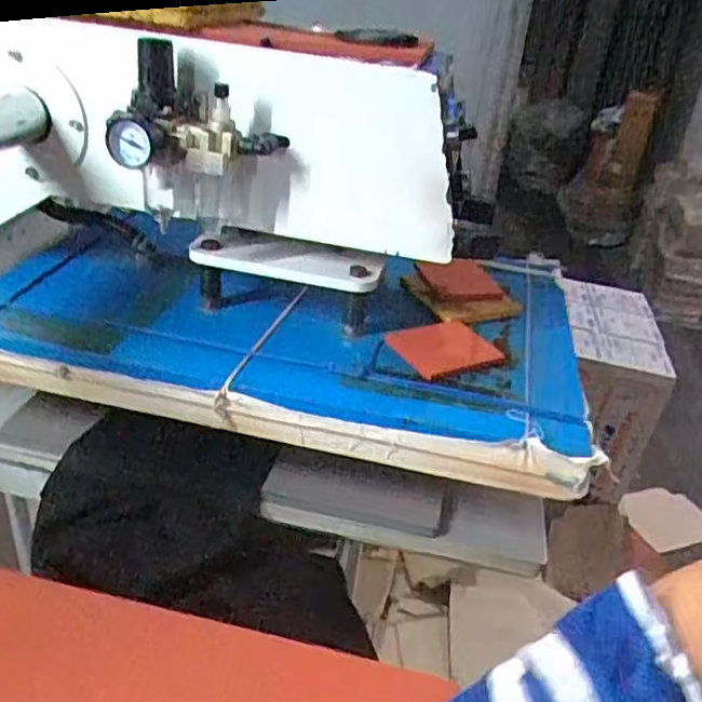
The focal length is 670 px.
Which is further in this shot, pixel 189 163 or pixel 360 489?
pixel 360 489

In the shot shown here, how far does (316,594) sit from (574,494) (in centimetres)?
26.8

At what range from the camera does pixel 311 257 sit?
64.4 centimetres

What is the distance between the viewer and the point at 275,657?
501 mm

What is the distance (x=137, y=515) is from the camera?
0.629m

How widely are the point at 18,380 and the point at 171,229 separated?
205mm

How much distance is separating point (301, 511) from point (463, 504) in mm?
156

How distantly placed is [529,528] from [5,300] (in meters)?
0.545

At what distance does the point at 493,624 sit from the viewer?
61.52 inches

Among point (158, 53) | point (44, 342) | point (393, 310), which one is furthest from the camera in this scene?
point (393, 310)

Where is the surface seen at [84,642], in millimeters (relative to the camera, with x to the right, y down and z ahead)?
(-196, 215, 492)

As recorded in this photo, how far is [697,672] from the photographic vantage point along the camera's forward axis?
0.303 m

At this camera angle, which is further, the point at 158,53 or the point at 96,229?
the point at 96,229

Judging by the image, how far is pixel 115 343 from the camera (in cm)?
61.7

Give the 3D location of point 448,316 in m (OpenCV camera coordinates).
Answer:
(0.104, -0.036, 0.713)

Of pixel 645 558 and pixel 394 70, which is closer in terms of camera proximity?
pixel 394 70

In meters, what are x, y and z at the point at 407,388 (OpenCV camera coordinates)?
(0.050, 0.033, 0.592)

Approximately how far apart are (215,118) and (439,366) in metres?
0.294

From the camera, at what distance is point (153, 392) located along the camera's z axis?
1.970ft

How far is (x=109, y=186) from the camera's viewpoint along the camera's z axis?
0.635m

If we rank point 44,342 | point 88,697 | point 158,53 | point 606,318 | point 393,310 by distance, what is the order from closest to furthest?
point 88,697 → point 158,53 → point 44,342 → point 393,310 → point 606,318

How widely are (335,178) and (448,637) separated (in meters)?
1.245

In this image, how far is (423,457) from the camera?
1.887ft
